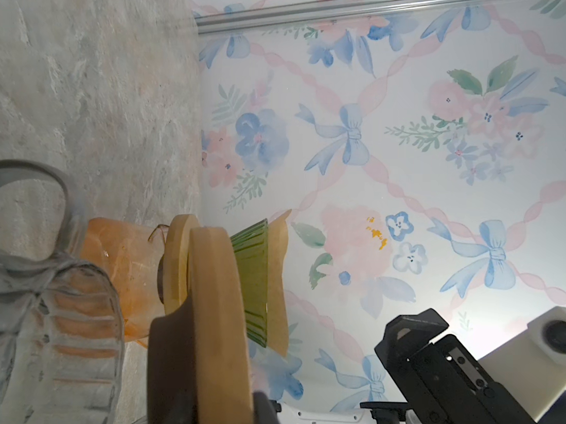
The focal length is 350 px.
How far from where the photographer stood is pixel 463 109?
35.04 inches

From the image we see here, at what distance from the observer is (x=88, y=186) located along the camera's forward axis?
290 millimetres

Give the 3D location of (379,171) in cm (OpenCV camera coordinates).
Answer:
(22.2, -9.0, 87.8)

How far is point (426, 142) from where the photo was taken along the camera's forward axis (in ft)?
2.899

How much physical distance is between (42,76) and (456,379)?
1.340ft

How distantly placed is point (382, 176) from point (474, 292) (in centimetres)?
31.3

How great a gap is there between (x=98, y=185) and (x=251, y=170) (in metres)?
0.576

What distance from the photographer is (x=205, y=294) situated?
0.284ft

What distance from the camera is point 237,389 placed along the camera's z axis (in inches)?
3.09

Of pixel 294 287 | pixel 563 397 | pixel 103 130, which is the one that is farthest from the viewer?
pixel 294 287

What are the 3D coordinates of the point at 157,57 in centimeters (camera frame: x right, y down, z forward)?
(-19.3, -22.0, 50.2)

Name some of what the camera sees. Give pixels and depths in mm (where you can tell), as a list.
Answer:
- green ribbed dripper (251,269): 244 mm
- orange carafe (113,258)

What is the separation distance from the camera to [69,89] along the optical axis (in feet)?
0.869

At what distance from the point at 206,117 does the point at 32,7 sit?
2.155 ft

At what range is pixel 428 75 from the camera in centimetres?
89.3

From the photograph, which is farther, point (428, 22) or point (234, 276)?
point (428, 22)

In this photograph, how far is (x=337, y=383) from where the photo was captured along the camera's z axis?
86.0cm

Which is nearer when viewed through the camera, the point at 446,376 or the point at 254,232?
the point at 254,232
